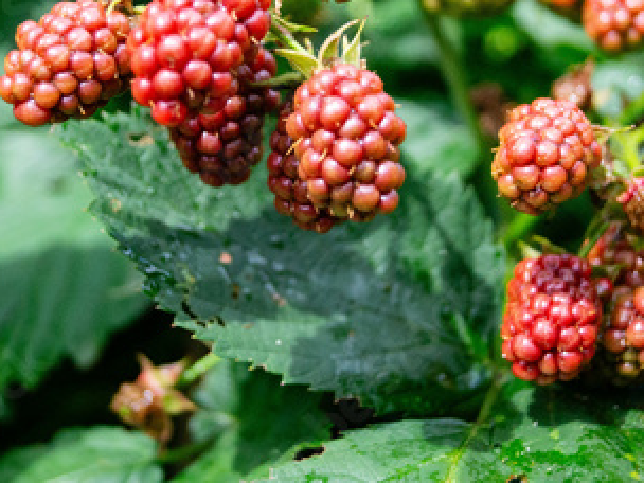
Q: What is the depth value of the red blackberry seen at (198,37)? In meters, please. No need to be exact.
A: About 0.15 m.
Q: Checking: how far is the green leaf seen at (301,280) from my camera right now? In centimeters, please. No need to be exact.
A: About 20 cm.
